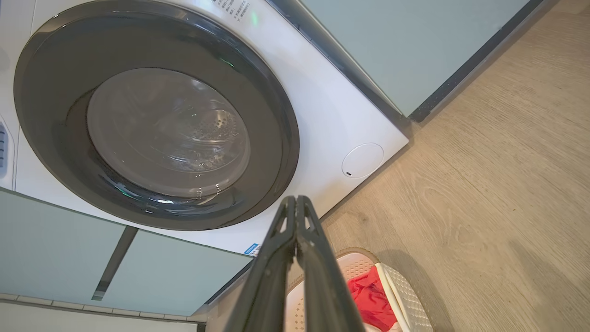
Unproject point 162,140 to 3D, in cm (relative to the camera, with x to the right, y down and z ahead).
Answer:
(-27.2, -5.1, 47.0)

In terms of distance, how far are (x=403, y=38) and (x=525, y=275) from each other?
44.6 centimetres

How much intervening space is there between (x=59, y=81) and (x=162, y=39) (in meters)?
0.184

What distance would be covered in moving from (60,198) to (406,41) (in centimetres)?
79.5

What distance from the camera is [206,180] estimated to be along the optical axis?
0.543 m

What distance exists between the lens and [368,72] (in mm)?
448

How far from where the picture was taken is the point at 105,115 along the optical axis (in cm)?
40.8

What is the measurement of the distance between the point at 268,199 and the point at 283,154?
130 millimetres

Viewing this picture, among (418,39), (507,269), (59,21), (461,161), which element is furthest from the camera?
(461,161)

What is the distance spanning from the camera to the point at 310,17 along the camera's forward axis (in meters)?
0.373

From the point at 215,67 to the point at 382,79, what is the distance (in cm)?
32.6

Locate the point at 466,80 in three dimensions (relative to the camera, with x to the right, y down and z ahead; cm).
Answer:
(42.6, -20.6, 54.2)

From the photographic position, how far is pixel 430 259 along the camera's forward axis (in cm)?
44.4

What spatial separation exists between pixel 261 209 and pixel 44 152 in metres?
0.425

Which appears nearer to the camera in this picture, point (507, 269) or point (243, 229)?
point (507, 269)

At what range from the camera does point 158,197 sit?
0.522 m

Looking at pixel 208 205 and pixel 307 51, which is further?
pixel 208 205

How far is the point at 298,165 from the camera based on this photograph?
0.540 metres

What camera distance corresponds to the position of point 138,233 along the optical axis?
0.594m

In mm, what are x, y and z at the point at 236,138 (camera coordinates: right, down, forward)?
(-120, -55, 481)

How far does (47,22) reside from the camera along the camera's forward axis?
0.961ft

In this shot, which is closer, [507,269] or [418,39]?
[507,269]

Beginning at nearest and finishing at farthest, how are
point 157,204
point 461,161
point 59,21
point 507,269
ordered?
1. point 59,21
2. point 507,269
3. point 461,161
4. point 157,204
